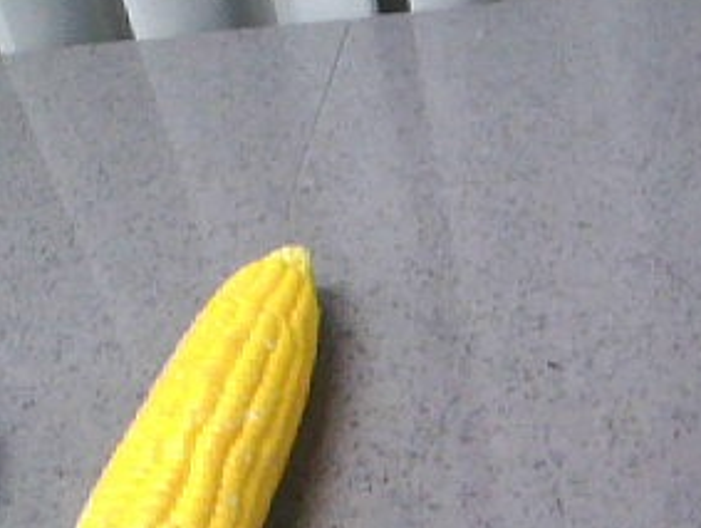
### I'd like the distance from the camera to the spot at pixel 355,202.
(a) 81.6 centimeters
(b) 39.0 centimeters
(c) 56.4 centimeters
c

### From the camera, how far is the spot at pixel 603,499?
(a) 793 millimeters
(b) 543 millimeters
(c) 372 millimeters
c

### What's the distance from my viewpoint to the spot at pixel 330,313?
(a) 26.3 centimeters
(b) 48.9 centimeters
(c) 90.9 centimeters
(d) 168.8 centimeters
b

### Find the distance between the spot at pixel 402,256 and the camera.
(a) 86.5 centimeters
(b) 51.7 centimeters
b

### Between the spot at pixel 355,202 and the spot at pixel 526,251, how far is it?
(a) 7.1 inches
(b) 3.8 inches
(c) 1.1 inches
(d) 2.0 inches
b

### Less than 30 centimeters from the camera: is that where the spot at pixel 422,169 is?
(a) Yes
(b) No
b

